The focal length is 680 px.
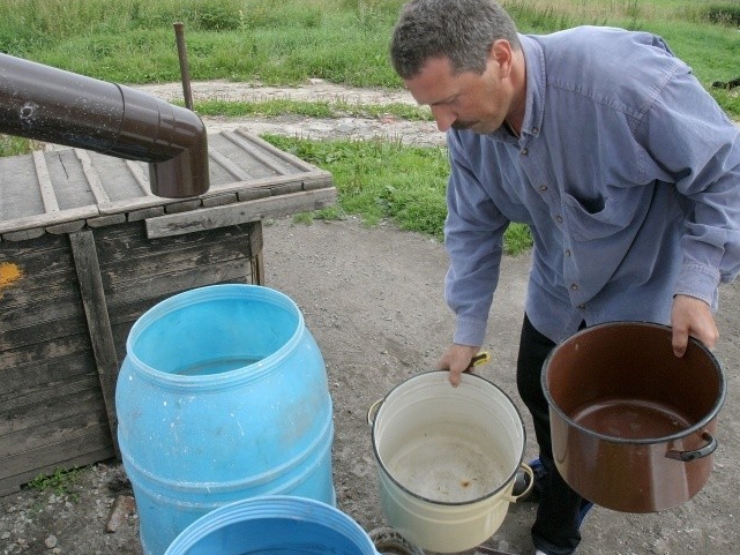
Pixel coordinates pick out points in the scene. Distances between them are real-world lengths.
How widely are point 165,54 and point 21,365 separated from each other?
28.1 ft

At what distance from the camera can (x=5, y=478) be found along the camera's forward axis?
294 cm

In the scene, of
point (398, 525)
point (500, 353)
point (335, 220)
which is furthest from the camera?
point (335, 220)

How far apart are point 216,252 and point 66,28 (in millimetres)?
10603

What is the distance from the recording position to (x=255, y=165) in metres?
3.12

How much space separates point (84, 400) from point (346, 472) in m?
1.19

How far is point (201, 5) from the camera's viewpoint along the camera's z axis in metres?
13.4

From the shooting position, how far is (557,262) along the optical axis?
2255mm

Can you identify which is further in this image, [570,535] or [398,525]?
[570,535]

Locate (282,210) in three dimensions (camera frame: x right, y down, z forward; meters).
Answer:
(-0.36, -0.27, 2.78)

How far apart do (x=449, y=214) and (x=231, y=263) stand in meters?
0.99

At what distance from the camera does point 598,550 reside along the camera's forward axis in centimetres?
277

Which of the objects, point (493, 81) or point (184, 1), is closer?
point (493, 81)

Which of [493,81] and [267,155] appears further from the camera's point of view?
[267,155]

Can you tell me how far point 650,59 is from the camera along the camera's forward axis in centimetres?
178

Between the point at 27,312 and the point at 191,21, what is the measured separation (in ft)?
38.9

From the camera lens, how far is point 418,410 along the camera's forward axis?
237 cm

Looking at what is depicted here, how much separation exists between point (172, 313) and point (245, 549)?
766mm

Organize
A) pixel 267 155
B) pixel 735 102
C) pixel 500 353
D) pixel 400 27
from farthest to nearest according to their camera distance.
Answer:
pixel 735 102 > pixel 500 353 > pixel 267 155 > pixel 400 27

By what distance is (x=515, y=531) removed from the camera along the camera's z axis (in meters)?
2.86

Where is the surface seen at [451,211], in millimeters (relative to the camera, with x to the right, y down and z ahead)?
(299, -240, 2473)

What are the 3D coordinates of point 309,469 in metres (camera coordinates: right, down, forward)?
(-0.17, 0.55, 1.98)

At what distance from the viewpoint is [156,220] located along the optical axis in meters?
2.60
